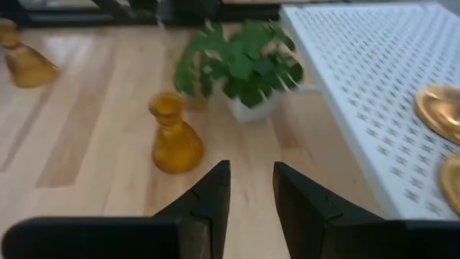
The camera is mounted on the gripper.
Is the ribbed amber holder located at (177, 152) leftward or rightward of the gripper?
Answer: left
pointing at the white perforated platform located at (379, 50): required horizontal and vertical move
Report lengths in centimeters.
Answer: right: 14.3 and up: 5.0
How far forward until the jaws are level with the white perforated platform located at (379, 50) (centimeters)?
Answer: 16.0
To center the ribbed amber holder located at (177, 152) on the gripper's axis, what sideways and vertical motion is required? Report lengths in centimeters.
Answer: left: 7.6 and down: 7.0
